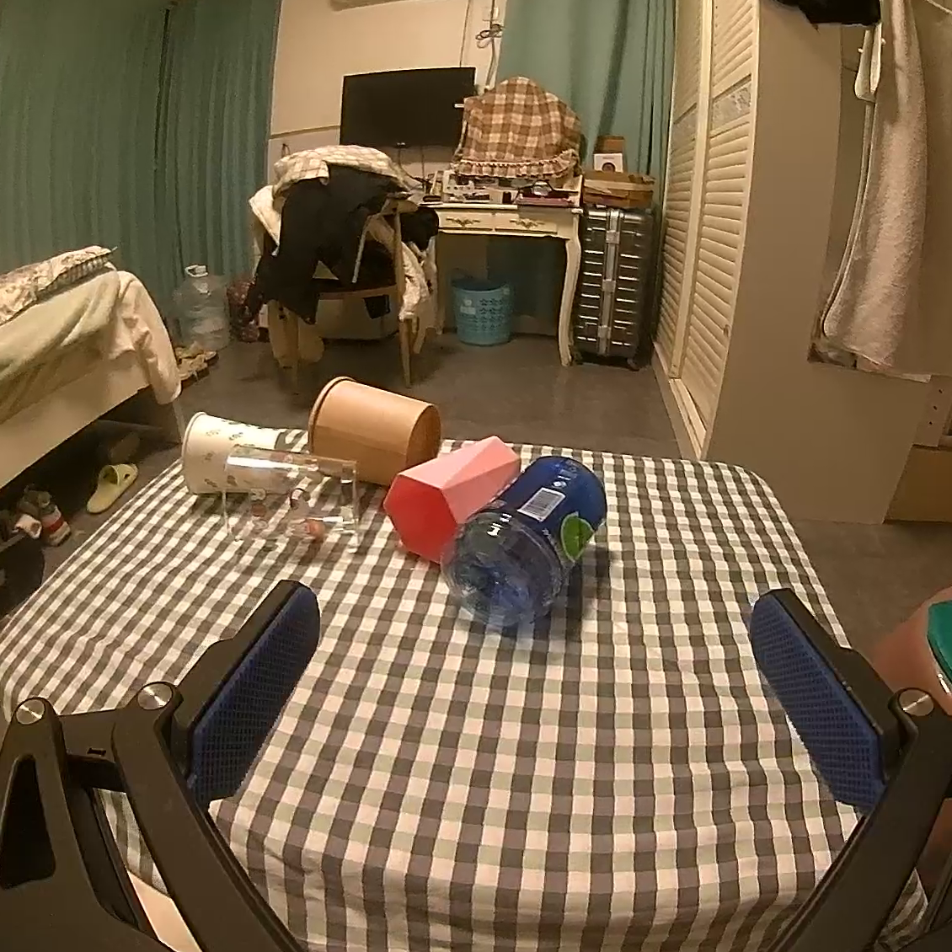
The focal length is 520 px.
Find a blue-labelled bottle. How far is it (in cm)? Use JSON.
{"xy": [511, 558], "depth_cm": 27.3}
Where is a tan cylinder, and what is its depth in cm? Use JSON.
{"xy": [385, 432], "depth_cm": 38.0}
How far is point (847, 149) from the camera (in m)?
0.863
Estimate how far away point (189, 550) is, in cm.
32.1
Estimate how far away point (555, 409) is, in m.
1.864
